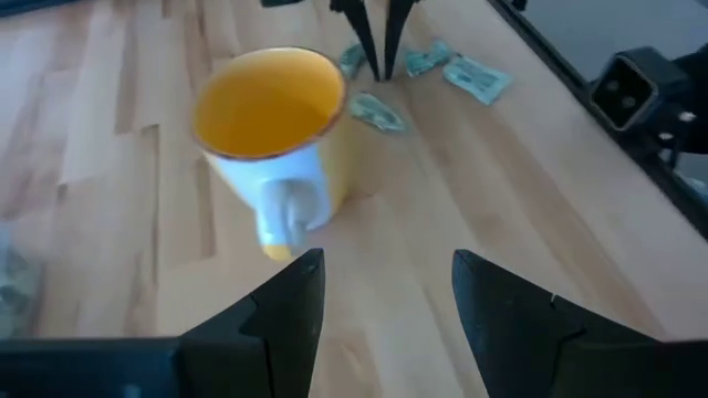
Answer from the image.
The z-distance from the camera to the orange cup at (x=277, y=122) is 0.24 meters.
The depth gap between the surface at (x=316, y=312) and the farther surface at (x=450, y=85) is 0.24 meters.
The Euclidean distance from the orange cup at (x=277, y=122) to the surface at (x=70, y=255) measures 0.19 meters.
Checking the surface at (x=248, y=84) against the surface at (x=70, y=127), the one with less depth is the surface at (x=248, y=84).
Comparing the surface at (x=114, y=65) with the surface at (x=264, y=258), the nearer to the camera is the surface at (x=264, y=258).
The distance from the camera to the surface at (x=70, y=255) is 0.27 meters.
